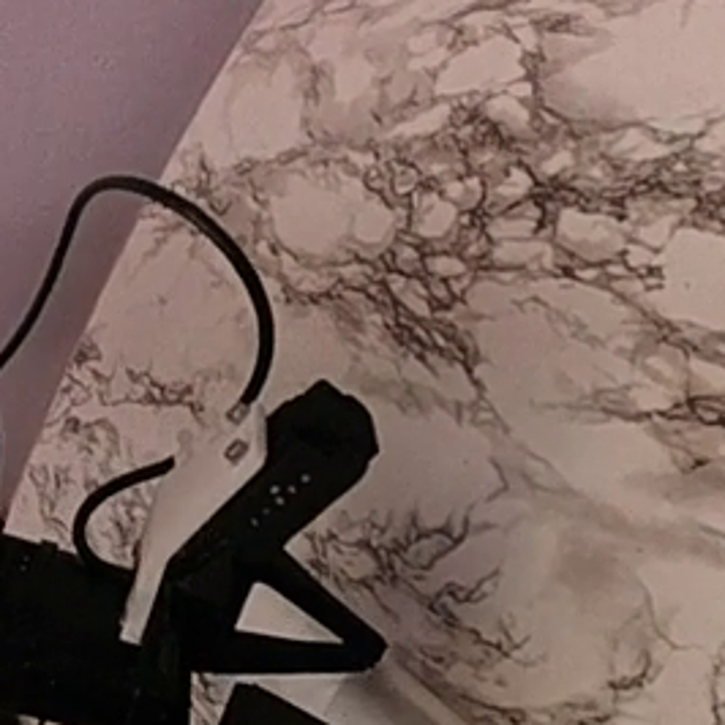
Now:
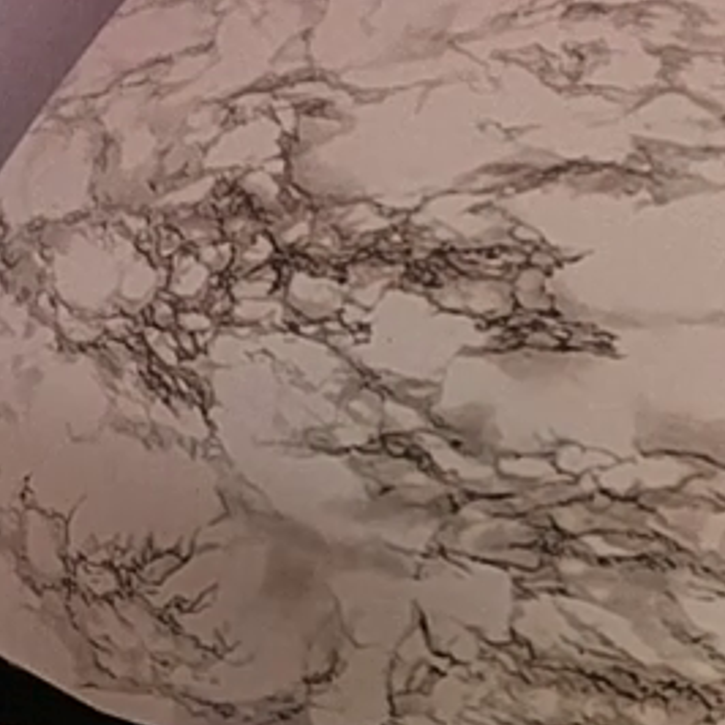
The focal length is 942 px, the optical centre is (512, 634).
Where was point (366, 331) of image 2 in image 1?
[658, 275]
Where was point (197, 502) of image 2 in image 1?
[468, 475]
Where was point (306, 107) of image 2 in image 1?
[548, 23]
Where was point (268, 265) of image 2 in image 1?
[528, 201]
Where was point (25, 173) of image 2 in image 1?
[226, 112]
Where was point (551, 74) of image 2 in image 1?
out of view
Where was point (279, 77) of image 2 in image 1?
out of view
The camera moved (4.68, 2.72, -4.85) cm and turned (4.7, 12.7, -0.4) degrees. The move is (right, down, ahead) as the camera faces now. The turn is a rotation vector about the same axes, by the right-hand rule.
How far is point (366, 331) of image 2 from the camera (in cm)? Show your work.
Match in image 1: (658, 275)
Lens distortion: too large to triangulate
Depth by eye ≈ 42.3 cm
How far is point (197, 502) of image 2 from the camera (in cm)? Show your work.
Match in image 1: (468, 475)
Lens distortion: too large to triangulate
Depth by eye ≈ 43.3 cm
